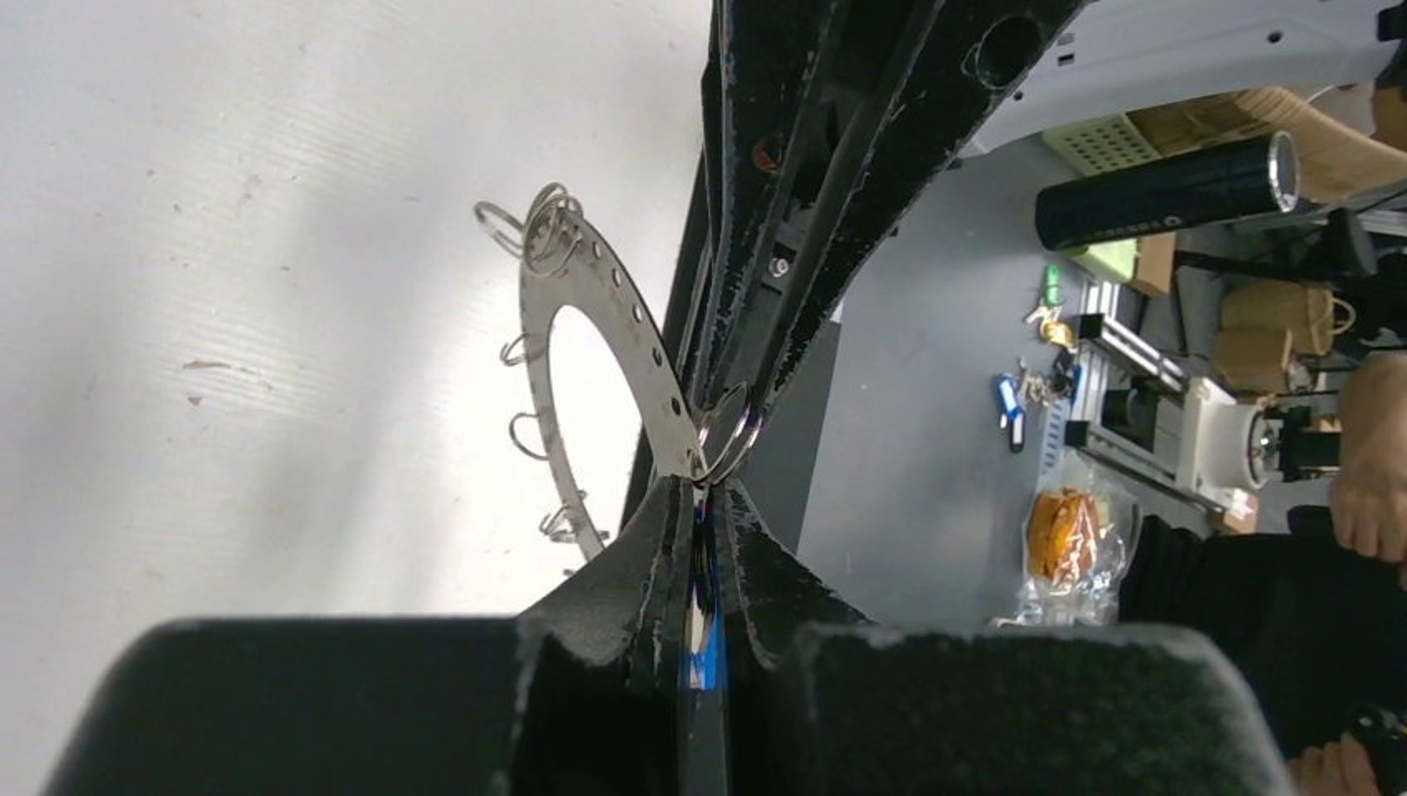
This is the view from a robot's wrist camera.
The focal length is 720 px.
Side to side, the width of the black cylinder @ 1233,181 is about 6 centimeters.
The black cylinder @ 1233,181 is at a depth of 62 centimeters.
